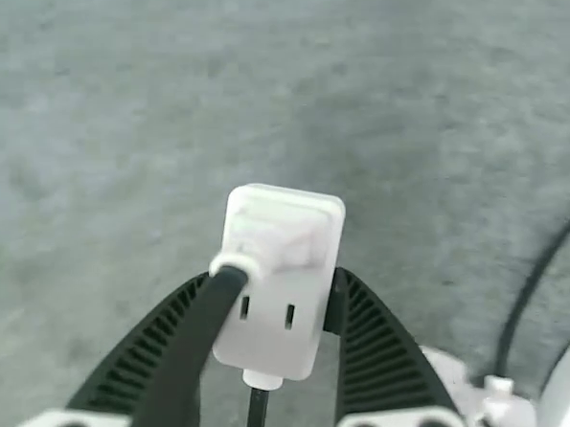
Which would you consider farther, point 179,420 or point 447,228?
point 447,228

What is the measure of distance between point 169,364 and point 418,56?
7.52 inches

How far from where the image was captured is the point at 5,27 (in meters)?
0.193

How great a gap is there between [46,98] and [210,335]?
6.32 inches

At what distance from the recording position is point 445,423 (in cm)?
7.5

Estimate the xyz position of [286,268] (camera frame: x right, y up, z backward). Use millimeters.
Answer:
(1, -15, -119)

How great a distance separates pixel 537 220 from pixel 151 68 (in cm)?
20.1

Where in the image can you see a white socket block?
[283,236]

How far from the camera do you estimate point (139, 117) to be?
19.9 cm

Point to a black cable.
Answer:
[535, 274]

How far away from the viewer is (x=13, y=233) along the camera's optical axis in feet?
0.628

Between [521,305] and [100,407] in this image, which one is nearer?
[100,407]

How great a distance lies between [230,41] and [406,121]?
0.093 m

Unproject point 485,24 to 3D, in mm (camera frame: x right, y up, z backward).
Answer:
(101, 95, -221)

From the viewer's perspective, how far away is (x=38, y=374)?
0.628ft

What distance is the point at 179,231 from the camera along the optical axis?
0.199 m

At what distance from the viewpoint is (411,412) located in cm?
7.8

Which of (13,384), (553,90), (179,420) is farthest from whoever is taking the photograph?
(553,90)

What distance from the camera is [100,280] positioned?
7.68 inches
